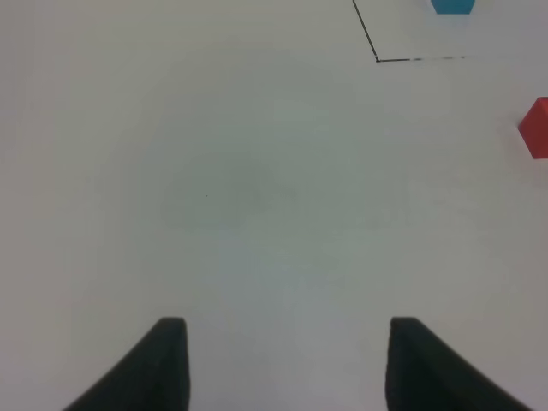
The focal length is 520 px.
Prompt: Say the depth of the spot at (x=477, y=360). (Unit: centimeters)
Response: 36.5 cm

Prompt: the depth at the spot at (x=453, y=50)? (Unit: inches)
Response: 22.0 in

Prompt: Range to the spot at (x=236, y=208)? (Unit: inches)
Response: 16.7 in

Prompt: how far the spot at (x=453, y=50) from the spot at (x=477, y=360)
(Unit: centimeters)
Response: 33.7 cm

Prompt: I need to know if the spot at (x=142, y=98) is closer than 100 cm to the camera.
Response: Yes

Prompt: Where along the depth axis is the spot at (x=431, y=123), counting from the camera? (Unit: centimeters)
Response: 49.3 cm

